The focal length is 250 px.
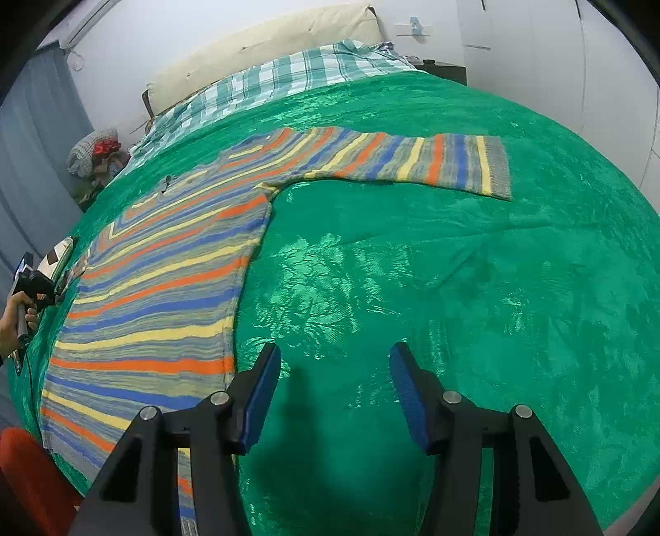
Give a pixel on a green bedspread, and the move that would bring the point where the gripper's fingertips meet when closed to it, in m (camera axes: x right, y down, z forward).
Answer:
(453, 288), offset (0.072, -0.033, 0.013)

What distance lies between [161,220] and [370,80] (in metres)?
0.741

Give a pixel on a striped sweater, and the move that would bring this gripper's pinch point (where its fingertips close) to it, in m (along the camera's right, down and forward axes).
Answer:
(164, 288), offset (-0.159, -0.031, 0.072)

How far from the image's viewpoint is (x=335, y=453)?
0.338 feet

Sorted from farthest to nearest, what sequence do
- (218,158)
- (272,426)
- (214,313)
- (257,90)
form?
(257,90) > (218,158) > (214,313) > (272,426)

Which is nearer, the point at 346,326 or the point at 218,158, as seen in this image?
the point at 346,326

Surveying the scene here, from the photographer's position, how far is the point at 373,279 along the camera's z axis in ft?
0.524

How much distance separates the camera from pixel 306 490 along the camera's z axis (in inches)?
3.66

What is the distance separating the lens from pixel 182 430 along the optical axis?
0.060 metres

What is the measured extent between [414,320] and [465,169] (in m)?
0.174

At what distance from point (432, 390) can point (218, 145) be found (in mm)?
609

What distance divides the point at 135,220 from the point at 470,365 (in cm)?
51.3

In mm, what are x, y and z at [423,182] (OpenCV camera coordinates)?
(82, -91, 210)

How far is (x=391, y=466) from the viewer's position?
94mm

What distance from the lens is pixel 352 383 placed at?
124mm

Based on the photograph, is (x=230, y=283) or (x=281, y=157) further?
(x=281, y=157)

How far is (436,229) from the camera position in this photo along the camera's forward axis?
174 millimetres

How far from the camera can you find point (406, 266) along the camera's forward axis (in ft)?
0.523

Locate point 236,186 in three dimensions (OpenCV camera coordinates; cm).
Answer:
(-12.3, -12.3, 29.0)
